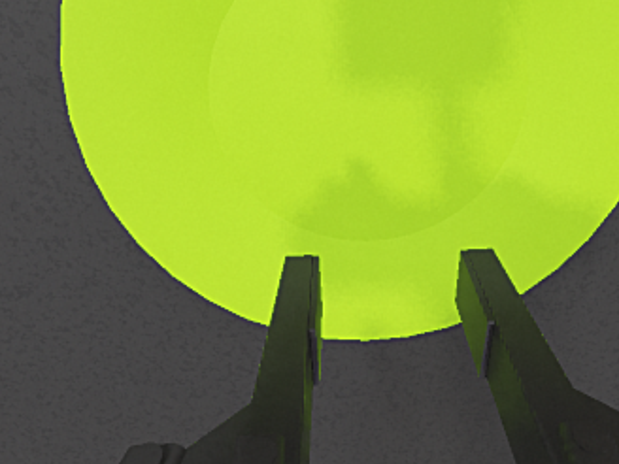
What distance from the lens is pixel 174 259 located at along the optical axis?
8.86 inches

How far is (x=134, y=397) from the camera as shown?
0.30 m

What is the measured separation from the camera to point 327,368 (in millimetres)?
282

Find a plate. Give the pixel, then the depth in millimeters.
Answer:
(365,61), 189 millimeters

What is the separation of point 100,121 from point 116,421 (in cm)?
19.2

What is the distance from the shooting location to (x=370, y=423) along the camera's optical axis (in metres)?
0.30

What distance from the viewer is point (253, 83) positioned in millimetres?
196

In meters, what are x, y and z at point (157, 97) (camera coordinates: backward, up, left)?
(-0.194, 0.052, 0.058)

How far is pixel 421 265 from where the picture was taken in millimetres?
232

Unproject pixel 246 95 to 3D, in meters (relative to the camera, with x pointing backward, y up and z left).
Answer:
(-0.199, 0.055, 0.025)

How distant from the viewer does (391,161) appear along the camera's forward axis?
0.691 ft

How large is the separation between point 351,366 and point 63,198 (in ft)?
0.55

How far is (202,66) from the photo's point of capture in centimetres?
19.3

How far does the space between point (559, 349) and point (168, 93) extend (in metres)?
0.24
